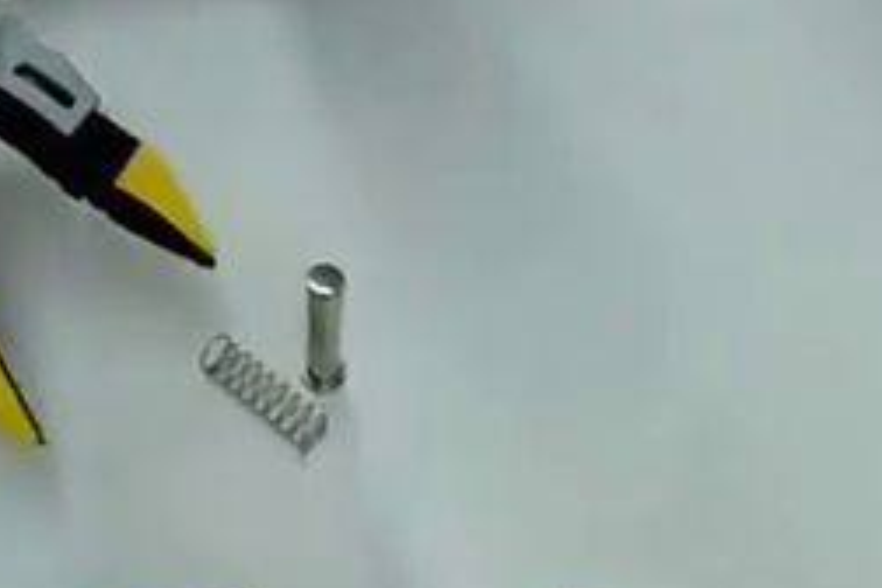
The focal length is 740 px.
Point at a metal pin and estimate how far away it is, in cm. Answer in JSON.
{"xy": [327, 285], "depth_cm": 22.4}
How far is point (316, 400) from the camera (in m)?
0.264
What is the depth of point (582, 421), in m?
0.266
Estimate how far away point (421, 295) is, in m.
0.297
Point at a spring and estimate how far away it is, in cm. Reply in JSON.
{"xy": [225, 362], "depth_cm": 26.6}
